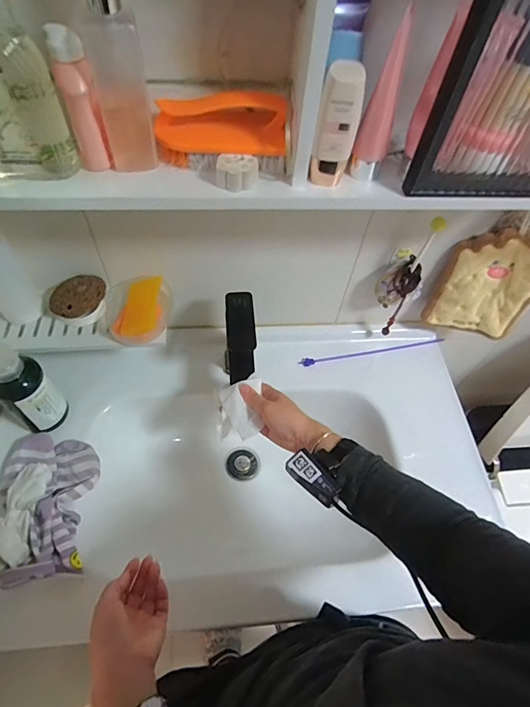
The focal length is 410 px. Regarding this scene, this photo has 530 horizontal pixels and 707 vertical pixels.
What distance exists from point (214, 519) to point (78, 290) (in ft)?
1.524

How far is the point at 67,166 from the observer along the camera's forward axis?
401 mm

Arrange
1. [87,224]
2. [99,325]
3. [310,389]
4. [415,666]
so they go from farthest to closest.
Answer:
[310,389] → [99,325] → [87,224] → [415,666]

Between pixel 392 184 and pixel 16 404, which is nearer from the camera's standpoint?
pixel 392 184

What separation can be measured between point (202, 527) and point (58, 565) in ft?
0.847

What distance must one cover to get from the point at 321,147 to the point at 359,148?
53 millimetres

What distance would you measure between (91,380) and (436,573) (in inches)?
23.74

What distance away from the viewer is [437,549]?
1.254 feet

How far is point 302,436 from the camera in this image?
21.10 inches

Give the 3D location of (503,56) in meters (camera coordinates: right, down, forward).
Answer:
(0.199, -0.248, 0.339)

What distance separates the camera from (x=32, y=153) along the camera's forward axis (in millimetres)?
392

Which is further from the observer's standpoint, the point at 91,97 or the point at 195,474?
the point at 195,474

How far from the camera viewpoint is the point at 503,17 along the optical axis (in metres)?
0.314

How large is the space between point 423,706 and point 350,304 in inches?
24.13

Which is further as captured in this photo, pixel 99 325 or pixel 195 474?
pixel 195 474

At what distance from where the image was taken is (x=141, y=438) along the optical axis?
755mm

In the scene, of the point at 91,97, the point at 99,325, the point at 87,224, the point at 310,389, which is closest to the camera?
the point at 91,97

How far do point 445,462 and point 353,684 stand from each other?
0.519 meters

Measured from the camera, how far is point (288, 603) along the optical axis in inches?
21.93

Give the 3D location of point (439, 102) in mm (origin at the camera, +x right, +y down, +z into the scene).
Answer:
(158, -227, 367)

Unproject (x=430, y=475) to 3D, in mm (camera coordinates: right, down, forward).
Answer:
(273, 202, 669)

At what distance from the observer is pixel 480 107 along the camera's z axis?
37.2 centimetres

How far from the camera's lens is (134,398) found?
0.756 m
